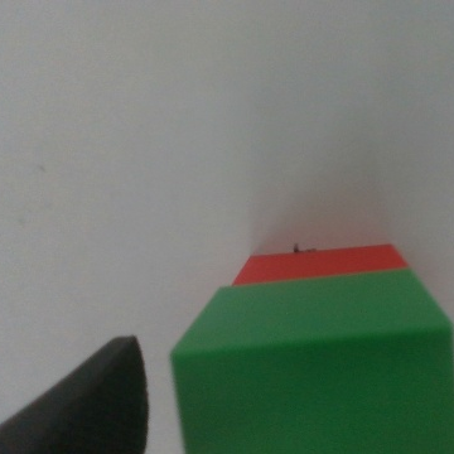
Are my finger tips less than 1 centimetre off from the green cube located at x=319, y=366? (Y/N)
N
